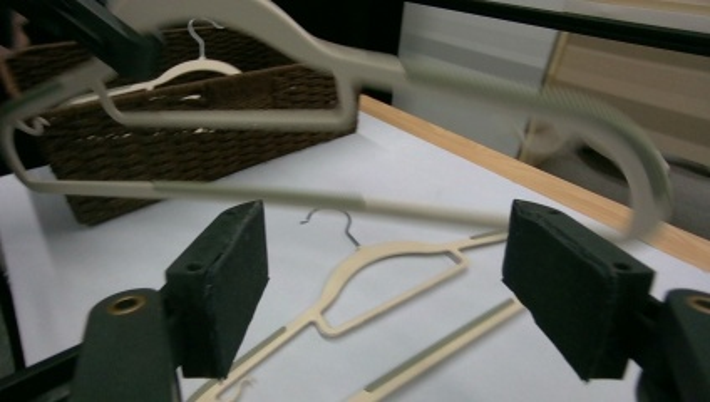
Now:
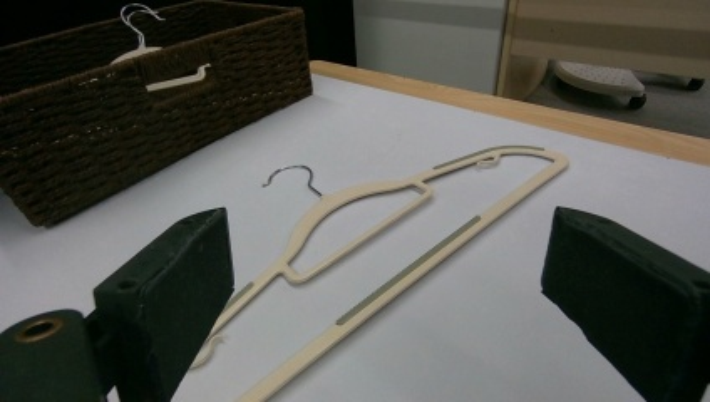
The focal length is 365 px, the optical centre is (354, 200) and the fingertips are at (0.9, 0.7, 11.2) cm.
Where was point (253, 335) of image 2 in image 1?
[282, 384]
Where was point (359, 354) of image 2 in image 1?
out of view
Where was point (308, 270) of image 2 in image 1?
[341, 325]
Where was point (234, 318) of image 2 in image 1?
[264, 361]
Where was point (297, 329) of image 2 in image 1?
[325, 386]
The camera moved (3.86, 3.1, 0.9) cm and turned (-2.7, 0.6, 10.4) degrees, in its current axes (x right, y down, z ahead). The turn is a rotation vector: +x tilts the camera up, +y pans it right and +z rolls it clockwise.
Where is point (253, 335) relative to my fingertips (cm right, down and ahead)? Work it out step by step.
In image 1: (282, 384)
Lens distortion: small
With the camera's turn undone = (282, 384) rotated by (2.7, -0.6, -10.4) degrees = (312, 373)
Shift in x = 312 - 253 = 59 px
Pixels from centre = 312 - 354 = -42 px
Depth = (focal length × move right - pixels from centre × move ahead) / shift = (365 × 3.86 - (-42) × 0.9) / 59 = (1408.9 - (-37.8)) / 59 = 1446.7 / 59 = 24.5 cm
Right of the camera = (x - centre x) × depth / focal length = (253 - 354) × 24.5 / 365 = -6.8 cm
Down from the camera = (y - centre y) × depth / focal length = (335 - 200) × 24.5 / 365 = 9.1 cm
Offset = (right, down, depth) - fingertips = (-6.8, 9.1, 24.5) - (0.9, 0.7, 11.2) = (-7.7, 8.4, 13.3) cm
Between the fingers? no
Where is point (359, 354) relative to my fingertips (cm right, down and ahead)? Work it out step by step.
In image 1: out of view, so can't triangulate
Depth by eye ≈ 22.8 cm
Right of the camera = (x - centre x) × depth / focal length = (359 - 354) × 22.8 / 365 = 0.3 cm
Down from the camera = (y - centre y) × depth / focal length = (354 - 200) × 22.8 / 365 = 9.6 cm
Offset = (right, down, depth) - fingertips = (0.3, 9.6, 22.8) - (0.9, 0.7, 11.2) = (-0.6, 8.9, 11.6) cm
Between the fingers? no
